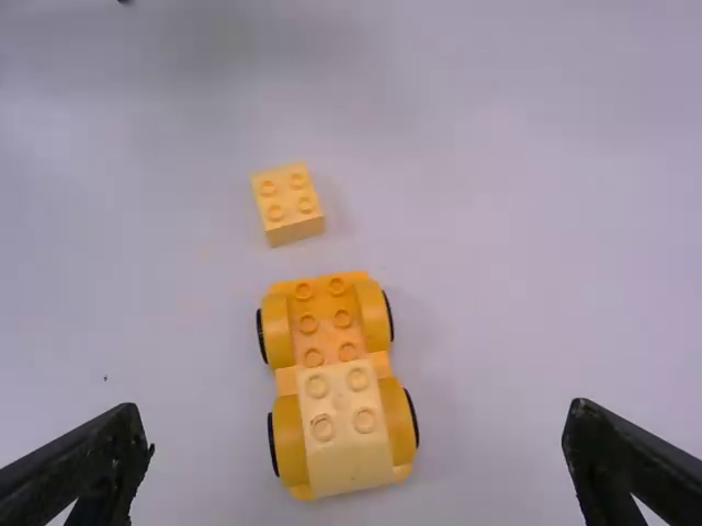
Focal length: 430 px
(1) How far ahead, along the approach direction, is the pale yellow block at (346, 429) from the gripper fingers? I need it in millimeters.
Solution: 48 millimeters
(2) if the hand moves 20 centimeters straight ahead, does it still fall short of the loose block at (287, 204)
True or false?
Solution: false
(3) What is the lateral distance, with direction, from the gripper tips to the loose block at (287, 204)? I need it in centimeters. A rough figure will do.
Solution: 4 centimeters left
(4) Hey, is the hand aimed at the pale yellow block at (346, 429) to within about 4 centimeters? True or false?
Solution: false
